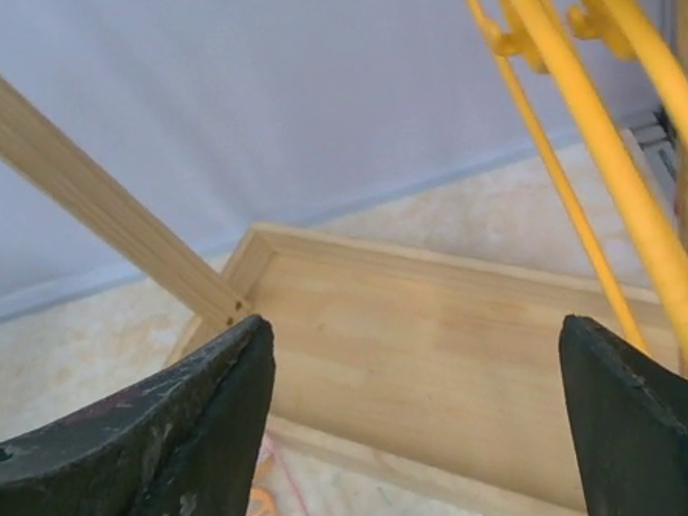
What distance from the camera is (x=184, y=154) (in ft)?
2.762

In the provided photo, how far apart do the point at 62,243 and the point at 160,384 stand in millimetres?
908

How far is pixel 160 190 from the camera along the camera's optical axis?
0.884 metres

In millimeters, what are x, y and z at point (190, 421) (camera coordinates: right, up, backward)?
(-21, -23, -101)

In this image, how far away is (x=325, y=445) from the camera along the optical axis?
652 millimetres

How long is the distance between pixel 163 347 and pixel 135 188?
20.1 centimetres

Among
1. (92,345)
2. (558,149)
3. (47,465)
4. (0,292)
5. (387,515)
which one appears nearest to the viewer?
(47,465)

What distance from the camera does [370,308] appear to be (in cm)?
77.9

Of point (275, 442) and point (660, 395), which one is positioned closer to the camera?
point (660, 395)

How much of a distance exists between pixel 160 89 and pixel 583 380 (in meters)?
0.723

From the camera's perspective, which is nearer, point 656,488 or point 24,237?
point 656,488

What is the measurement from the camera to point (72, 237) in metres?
0.939

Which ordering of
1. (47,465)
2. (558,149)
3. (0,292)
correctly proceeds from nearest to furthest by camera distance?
(47,465), (558,149), (0,292)

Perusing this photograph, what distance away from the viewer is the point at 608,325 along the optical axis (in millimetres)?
663

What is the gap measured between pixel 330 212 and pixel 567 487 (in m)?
0.467

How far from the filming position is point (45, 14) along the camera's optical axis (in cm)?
69.5

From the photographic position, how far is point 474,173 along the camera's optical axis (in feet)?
2.787

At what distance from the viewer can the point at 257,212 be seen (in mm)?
928

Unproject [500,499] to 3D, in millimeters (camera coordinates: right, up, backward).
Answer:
(133, -203, -558)

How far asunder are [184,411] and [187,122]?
2.452 ft

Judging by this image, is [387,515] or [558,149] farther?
[558,149]

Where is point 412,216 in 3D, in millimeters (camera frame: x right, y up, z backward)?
(88, 52, -844)

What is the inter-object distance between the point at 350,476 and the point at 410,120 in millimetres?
418
